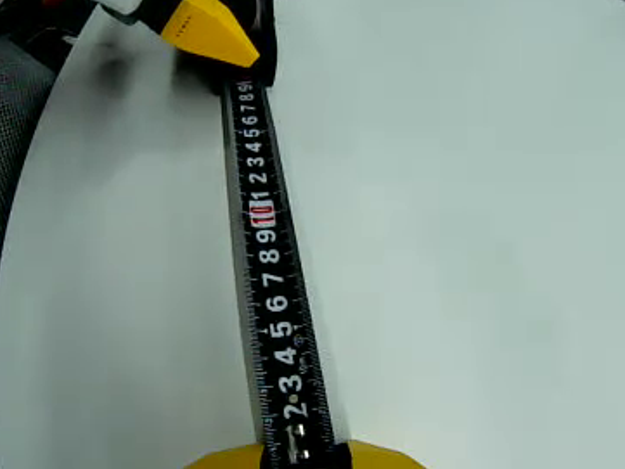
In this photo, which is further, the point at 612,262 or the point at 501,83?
the point at 501,83

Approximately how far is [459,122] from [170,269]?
0.570 feet

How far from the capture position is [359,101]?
198mm

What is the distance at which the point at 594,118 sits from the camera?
21.3cm

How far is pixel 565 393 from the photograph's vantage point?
12.7 cm

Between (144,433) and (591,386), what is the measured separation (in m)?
0.202

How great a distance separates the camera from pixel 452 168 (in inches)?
7.02

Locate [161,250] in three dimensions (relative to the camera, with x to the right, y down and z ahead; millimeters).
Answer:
(-67, 6, 153)

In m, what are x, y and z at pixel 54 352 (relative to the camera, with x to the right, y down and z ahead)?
(-0.116, 0.051, 0.129)

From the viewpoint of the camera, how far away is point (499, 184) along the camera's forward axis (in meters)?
0.176

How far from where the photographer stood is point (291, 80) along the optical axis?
20.5 cm

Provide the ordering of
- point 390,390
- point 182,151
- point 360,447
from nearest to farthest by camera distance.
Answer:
point 360,447, point 390,390, point 182,151

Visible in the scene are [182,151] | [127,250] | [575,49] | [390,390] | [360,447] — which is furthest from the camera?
[575,49]

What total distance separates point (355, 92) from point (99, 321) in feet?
0.588

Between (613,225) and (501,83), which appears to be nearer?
(613,225)

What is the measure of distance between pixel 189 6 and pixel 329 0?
14.7cm

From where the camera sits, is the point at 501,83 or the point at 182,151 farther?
the point at 501,83

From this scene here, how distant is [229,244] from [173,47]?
165mm

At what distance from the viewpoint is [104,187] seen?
0.551 feet

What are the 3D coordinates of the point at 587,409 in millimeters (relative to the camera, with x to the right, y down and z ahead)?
(132, 80, 122)

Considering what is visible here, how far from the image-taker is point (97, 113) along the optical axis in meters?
0.194

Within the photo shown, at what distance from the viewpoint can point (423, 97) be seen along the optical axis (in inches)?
7.96

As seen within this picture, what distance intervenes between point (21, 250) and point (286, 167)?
149 mm
